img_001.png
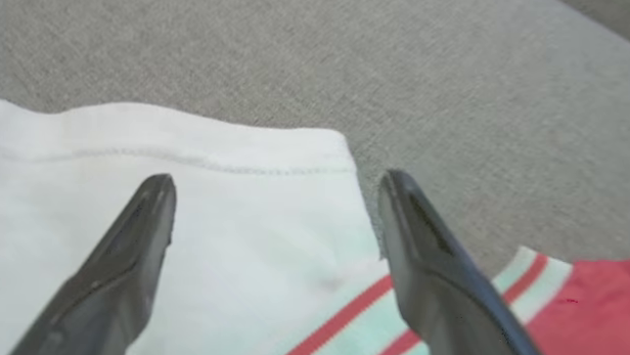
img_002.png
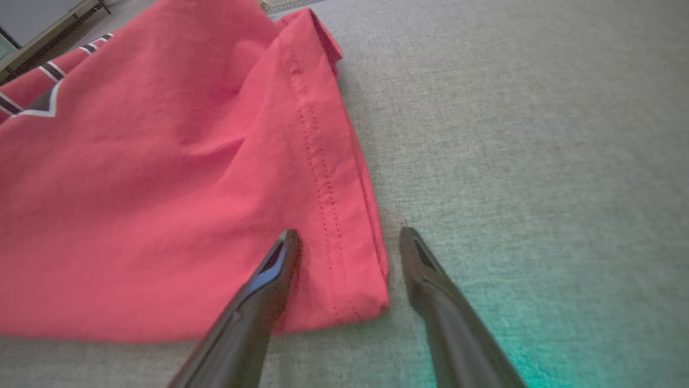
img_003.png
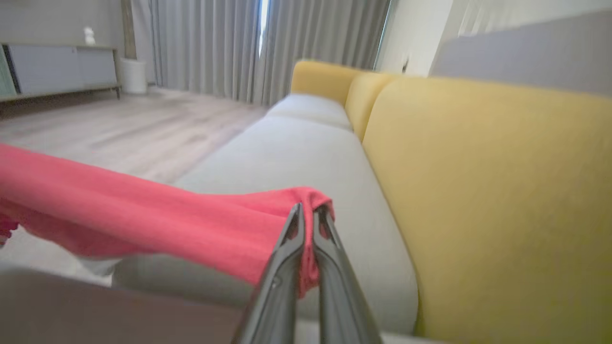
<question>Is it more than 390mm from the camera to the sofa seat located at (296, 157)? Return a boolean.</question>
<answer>True</answer>
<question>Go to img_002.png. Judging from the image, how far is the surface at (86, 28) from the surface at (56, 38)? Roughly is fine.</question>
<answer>The surface at (56, 38) lies at a distance from the surface at (86, 28) of about 242mm.</answer>
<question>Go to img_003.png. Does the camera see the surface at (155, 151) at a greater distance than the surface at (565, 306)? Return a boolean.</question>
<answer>True</answer>
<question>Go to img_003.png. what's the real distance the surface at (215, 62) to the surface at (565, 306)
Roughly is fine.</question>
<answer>The segment joining the surface at (215, 62) and the surface at (565, 306) has a length of 3724mm.</answer>
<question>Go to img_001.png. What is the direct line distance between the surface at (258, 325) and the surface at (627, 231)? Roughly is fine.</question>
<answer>The real-world distance between the surface at (258, 325) and the surface at (627, 231) is approximately 121mm.</answer>
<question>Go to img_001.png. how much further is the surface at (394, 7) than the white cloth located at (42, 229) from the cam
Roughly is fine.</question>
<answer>Relative to the camera, the surface at (394, 7) is deeper than the white cloth located at (42, 229) by 74mm.</answer>
